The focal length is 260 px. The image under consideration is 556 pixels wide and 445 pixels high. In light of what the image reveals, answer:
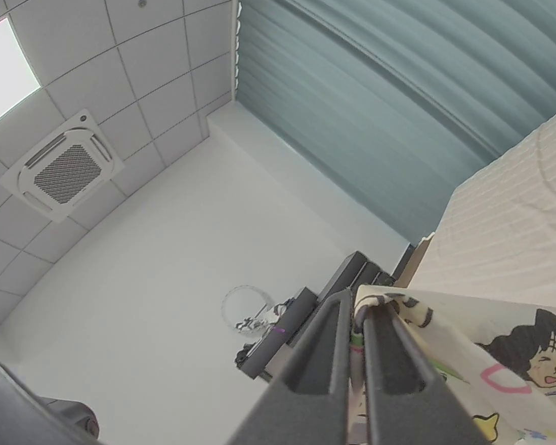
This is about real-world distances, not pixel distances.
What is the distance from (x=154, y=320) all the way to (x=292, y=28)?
316.2 centimetres

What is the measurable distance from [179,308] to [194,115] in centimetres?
213.1

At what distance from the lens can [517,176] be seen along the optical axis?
82.8 cm

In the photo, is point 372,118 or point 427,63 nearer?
point 427,63

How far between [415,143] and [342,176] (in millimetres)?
1123

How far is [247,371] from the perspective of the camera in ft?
7.756

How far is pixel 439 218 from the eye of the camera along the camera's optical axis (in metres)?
2.175

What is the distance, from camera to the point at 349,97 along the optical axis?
1894 millimetres

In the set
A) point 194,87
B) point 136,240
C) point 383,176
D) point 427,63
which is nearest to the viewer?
point 427,63

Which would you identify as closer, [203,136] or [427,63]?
[427,63]

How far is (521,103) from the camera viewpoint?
940 millimetres

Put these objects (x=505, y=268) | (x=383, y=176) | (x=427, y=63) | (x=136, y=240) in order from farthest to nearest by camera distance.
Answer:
(x=136, y=240) > (x=383, y=176) > (x=427, y=63) > (x=505, y=268)

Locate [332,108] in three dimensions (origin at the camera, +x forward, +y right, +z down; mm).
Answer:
(2126, 453, -994)

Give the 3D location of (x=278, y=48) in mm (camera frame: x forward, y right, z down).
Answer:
(2049, -71, -1538)

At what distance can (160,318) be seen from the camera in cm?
284.3

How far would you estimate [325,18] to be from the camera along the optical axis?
4.888 feet

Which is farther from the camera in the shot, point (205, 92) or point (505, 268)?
point (205, 92)

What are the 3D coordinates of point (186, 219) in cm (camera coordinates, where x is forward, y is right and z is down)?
(314.5, -107.5, -1.0)

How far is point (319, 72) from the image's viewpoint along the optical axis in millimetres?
1909

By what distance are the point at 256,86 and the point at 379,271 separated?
247.6 cm

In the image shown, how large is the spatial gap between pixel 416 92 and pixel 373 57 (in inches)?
15.69

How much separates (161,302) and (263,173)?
1.831m

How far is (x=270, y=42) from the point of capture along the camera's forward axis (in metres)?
2.059
